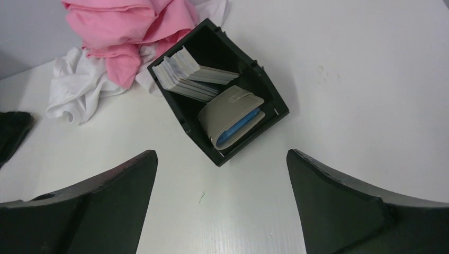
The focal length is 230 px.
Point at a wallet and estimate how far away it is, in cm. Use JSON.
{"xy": [231, 114], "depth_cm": 29.0}
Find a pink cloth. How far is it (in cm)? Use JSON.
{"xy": [117, 25], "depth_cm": 37.5}
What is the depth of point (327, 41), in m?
0.344
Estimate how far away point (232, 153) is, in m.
0.302
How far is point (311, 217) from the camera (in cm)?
11.0
